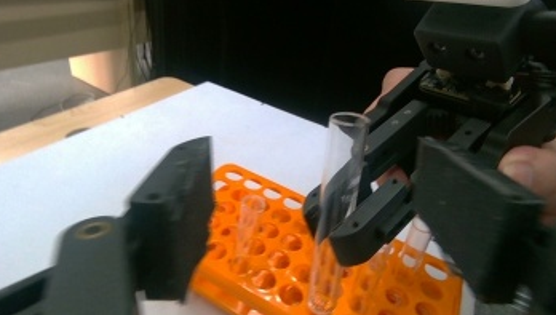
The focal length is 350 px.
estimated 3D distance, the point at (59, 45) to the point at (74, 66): 0.67 m
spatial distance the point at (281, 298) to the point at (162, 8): 1.40 m
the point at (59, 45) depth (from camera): 1.52 m
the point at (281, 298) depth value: 0.25 m
